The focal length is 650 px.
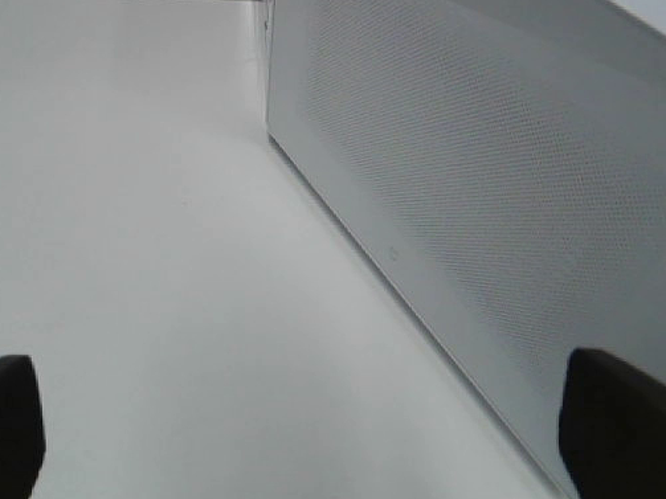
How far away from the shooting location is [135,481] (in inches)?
13.94

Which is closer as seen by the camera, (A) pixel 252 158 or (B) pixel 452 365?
(B) pixel 452 365

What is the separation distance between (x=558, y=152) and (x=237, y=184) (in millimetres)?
278

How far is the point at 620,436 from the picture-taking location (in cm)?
10.6

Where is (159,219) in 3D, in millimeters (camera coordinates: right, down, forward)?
(-127, -22, 474)

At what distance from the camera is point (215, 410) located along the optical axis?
1.262 ft

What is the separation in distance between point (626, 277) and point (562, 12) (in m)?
0.11

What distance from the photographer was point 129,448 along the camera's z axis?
14.38 inches

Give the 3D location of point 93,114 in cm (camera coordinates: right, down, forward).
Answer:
(-20.1, -11.3, 54.0)

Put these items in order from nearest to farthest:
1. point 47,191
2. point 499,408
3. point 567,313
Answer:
point 567,313, point 499,408, point 47,191

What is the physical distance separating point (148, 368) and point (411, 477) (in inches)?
6.56

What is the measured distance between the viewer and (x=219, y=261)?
1.494 feet

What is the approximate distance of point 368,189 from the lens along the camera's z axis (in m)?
0.43

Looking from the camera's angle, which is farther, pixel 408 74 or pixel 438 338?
pixel 438 338

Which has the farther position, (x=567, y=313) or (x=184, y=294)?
(x=184, y=294)

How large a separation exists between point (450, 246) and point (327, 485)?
0.15 metres

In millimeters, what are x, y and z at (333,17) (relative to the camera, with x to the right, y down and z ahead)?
(0, -141, 396)

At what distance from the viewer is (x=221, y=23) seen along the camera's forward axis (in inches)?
25.39

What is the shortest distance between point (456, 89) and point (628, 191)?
0.10 metres

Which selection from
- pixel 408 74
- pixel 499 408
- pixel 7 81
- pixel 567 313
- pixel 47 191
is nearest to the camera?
pixel 567 313

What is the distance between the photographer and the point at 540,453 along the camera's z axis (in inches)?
14.92

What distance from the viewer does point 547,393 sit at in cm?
34.9

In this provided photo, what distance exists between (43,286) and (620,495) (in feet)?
1.31
